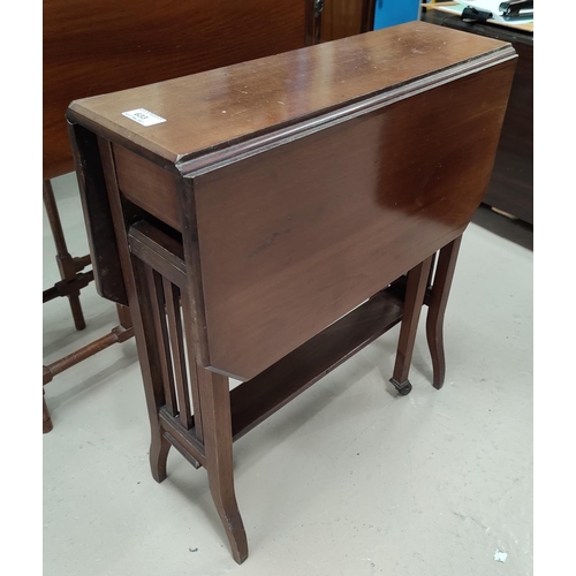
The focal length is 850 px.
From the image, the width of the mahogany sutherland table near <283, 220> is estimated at 0.6 metres.
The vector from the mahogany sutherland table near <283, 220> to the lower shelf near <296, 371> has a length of 0.4 metres.
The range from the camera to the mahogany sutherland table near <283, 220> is 1.1 metres.
